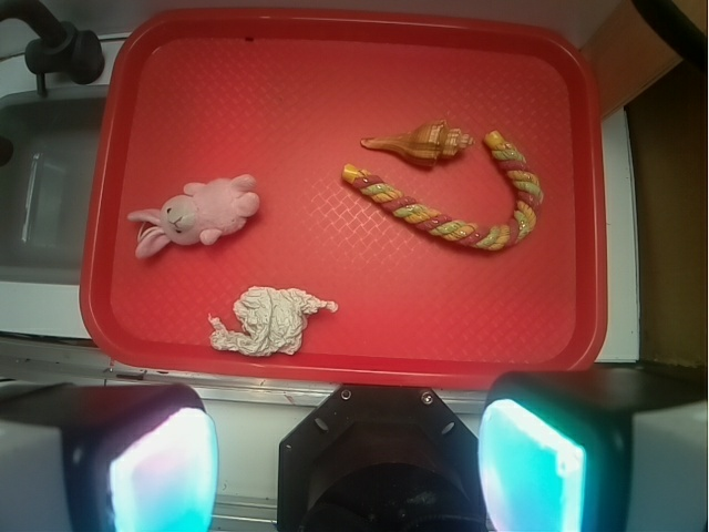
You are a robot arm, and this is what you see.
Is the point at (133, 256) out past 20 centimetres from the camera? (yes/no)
yes
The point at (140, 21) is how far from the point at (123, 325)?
27.9 centimetres
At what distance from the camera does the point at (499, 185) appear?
29.6 centimetres
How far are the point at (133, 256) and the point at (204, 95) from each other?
15.1 centimetres
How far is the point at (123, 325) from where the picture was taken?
29.4 centimetres
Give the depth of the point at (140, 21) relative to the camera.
31.8 centimetres
